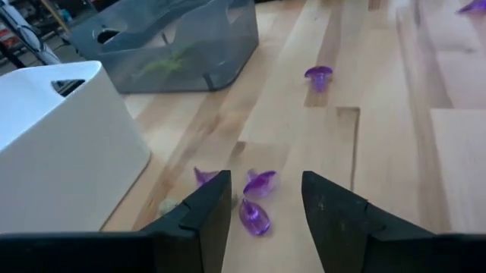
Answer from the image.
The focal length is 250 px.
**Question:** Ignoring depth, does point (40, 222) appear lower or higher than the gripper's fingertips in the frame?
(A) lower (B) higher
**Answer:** A

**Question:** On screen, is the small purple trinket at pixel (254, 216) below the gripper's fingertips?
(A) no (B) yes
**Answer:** B

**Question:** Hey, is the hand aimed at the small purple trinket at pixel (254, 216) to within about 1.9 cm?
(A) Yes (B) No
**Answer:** B

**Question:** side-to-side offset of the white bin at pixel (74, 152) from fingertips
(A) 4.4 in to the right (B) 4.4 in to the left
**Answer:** B

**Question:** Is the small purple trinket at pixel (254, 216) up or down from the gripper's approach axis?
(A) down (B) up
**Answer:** A

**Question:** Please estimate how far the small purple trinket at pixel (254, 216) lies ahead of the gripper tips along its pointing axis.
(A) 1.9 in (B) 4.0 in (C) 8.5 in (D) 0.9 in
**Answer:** D

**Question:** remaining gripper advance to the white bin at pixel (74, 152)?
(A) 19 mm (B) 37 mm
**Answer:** B

